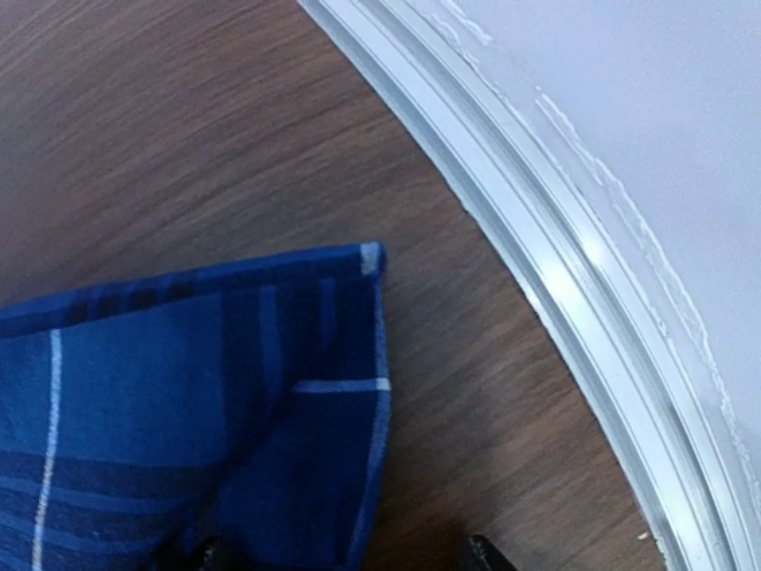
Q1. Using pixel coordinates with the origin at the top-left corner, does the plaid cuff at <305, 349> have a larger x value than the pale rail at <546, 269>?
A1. no

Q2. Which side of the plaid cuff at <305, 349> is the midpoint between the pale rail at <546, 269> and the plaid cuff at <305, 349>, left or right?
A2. right

